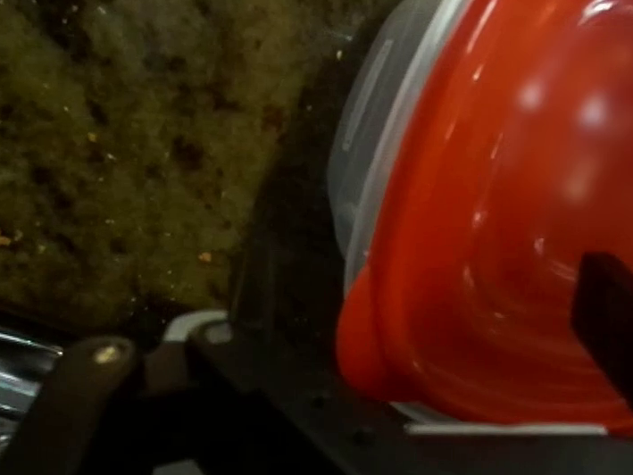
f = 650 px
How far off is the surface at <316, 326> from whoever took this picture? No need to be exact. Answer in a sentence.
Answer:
The image puts the surface at <316, 326> at a depth of 27 cm.
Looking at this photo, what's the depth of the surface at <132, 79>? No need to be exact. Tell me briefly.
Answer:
The surface at <132, 79> is at a depth of 21 cm.
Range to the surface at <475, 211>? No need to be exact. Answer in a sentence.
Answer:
The distance from the camera to the surface at <475, 211> comes out to 16 cm.
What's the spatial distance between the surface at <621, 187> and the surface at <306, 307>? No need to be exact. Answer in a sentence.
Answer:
Measured in 3D, the distance from the surface at <621, 187> to the surface at <306, 307> is 13 cm.
